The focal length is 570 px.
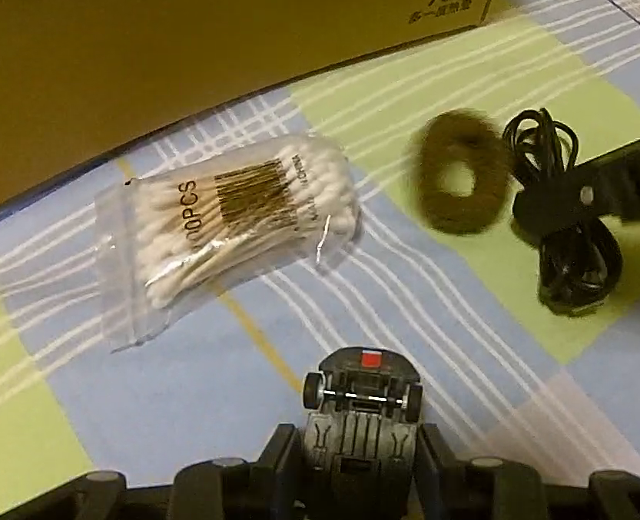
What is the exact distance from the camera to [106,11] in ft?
0.53

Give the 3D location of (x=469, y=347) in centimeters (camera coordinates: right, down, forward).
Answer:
(5.1, 3.0, 18.9)

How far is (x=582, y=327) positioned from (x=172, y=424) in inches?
5.82

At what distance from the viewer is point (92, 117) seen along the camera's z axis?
7.80 inches

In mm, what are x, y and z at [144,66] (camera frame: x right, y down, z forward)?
(-64, -70, 192)

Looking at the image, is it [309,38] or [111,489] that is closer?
[111,489]

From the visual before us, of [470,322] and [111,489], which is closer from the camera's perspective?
[111,489]

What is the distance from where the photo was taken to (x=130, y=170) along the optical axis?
0.22 m

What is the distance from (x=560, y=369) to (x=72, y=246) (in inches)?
7.22

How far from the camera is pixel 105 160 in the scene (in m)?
0.22

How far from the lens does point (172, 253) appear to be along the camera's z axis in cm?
19.1

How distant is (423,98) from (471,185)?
5.5 cm

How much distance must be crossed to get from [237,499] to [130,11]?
5.94 inches

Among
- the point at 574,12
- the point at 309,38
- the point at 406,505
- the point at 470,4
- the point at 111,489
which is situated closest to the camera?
the point at 111,489

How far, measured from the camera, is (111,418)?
0.563ft

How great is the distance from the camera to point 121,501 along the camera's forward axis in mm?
85

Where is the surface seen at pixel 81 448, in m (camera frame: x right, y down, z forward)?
(-0.078, 0.059, 0.166)

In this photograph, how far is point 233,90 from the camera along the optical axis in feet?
0.75

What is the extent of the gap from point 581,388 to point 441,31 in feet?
0.59

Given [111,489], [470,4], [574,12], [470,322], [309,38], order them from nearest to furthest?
1. [111,489]
2. [470,322]
3. [309,38]
4. [470,4]
5. [574,12]

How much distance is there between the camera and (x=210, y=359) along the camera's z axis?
184 millimetres

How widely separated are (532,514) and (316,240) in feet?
0.45

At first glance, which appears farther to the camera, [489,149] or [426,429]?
[489,149]
